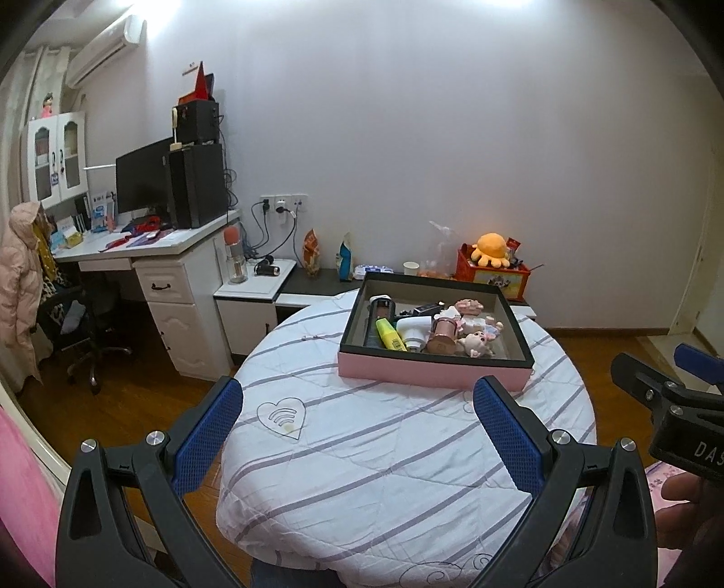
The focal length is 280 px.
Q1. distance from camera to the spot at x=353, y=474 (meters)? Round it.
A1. It's about 0.25 meters away.

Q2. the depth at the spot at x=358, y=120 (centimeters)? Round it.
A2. The depth is 108 centimeters.

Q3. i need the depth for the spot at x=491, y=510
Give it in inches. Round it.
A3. I'd estimate 8 inches.

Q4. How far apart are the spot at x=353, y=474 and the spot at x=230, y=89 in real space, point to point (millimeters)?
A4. About 1570 millimeters.

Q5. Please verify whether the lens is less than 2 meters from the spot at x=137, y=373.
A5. Yep

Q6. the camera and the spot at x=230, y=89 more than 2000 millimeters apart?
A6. Nope

